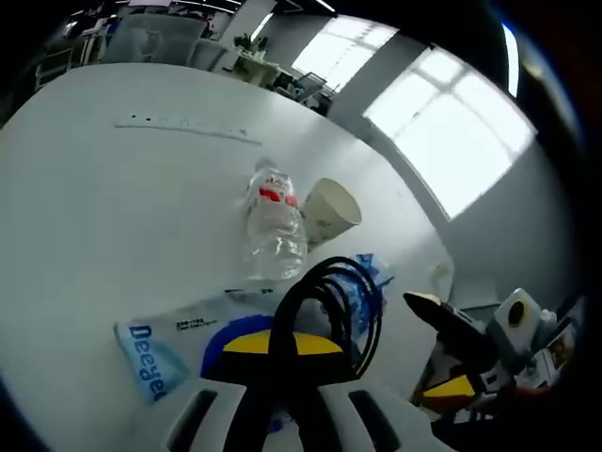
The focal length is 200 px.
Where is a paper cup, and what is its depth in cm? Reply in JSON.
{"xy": [331, 211], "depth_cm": 22.4}
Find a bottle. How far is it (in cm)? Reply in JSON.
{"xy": [277, 244], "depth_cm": 21.1}
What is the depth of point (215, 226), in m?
0.212
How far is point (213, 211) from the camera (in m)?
0.220
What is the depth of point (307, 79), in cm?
198.9
